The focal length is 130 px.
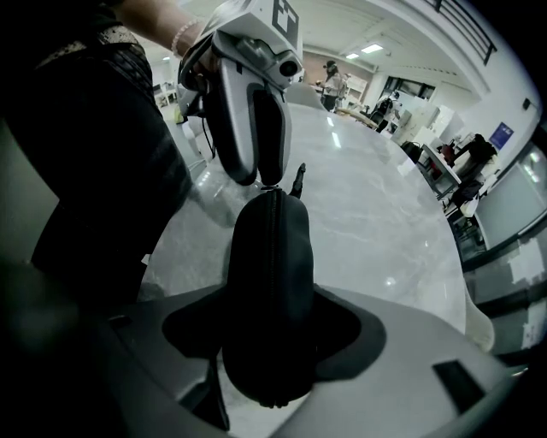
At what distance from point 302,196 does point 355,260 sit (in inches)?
4.28

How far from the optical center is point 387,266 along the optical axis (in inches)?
5.32

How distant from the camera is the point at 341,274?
0.420 feet

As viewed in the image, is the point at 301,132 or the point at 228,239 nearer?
the point at 228,239

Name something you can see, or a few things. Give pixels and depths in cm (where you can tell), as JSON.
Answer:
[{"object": "zipper", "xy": [272, 214]}, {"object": "glasses case", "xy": [268, 249]}, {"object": "desk", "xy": [385, 214], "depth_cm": 18.0}]

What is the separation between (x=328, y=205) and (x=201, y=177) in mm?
196

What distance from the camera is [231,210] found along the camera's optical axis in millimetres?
155

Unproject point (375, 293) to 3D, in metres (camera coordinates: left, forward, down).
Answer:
(-0.122, 0.118, 0.084)

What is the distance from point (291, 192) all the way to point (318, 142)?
0.633ft

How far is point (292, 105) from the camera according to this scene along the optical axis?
430 mm

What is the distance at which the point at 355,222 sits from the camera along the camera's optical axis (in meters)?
0.164

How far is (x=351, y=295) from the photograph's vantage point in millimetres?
117

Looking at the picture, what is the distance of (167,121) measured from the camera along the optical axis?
189.2 centimetres

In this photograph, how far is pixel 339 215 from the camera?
0.550ft

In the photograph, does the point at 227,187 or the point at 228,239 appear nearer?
the point at 228,239

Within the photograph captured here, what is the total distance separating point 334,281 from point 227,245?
12.1 centimetres

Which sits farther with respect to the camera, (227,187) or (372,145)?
(372,145)

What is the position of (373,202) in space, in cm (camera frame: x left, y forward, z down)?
(-17.6, 19.0, -3.6)
